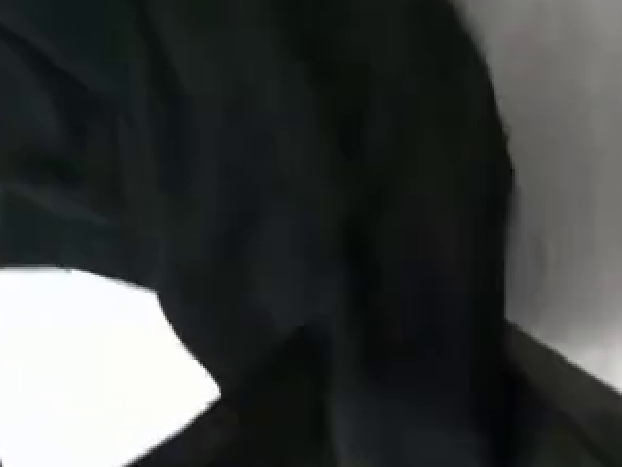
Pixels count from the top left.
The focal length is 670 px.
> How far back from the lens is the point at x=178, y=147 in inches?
6.8
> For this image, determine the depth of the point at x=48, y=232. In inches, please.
9.1
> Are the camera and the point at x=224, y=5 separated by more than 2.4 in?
Yes.
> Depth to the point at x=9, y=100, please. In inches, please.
8.5
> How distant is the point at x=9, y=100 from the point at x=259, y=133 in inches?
4.1
